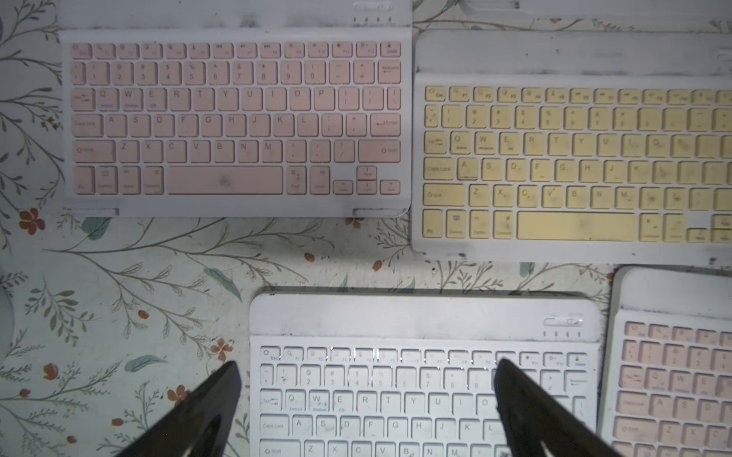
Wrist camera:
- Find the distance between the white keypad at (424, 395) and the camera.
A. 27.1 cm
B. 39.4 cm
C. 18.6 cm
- C
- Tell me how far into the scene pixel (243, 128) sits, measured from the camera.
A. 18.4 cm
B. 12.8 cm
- A
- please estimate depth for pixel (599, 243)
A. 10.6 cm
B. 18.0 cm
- B
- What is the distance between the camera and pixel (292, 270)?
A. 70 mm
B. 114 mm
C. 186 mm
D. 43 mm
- C
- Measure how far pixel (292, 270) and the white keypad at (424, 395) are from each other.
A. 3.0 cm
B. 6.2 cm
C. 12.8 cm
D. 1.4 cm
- C
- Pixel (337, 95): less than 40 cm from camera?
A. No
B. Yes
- B
